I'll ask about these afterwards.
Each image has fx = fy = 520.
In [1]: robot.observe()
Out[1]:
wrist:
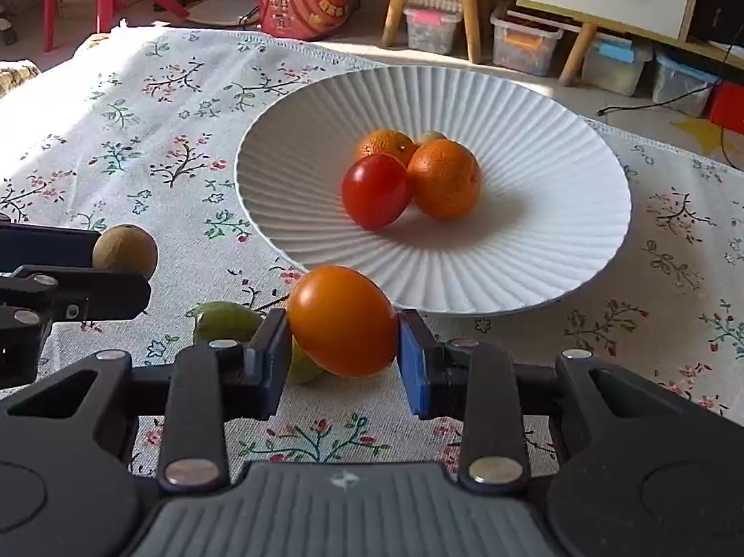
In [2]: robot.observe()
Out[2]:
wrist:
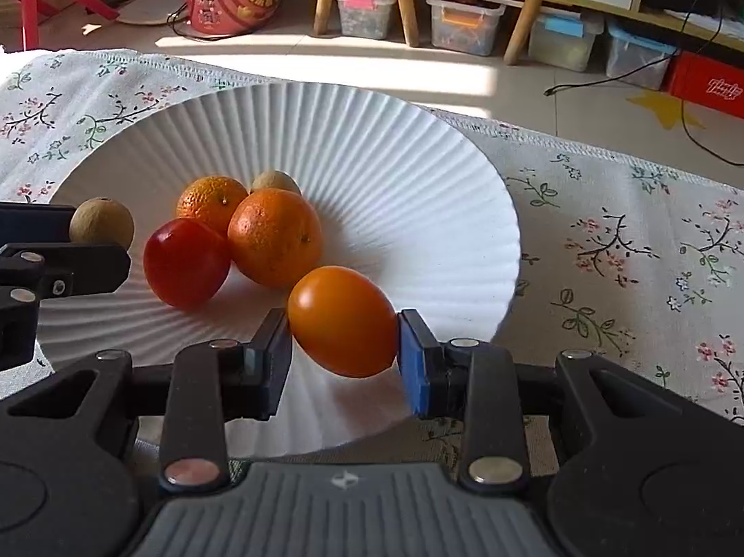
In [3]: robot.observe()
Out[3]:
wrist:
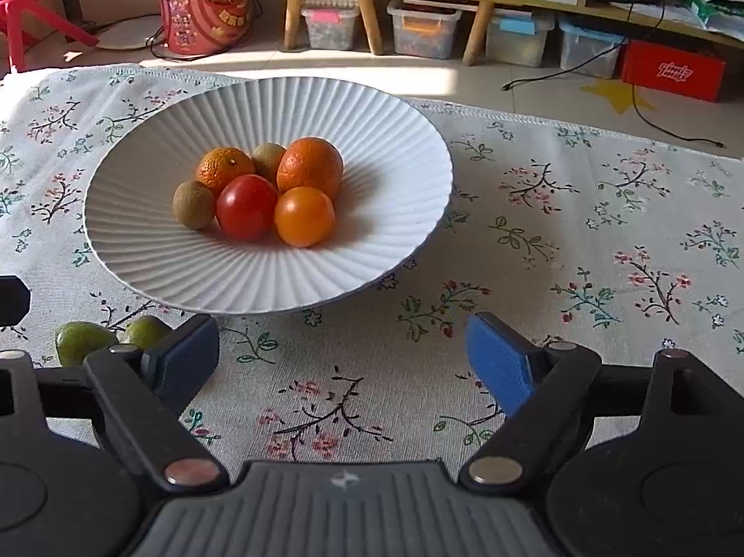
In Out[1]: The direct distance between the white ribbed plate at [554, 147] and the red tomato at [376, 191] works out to 121 millimetres.
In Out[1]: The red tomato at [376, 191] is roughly 36 millimetres across.
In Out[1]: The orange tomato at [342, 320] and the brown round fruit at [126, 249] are 89 millimetres apart.
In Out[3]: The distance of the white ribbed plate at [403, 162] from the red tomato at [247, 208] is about 94 millimetres.
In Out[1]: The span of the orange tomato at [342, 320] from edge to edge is 34 millimetres.
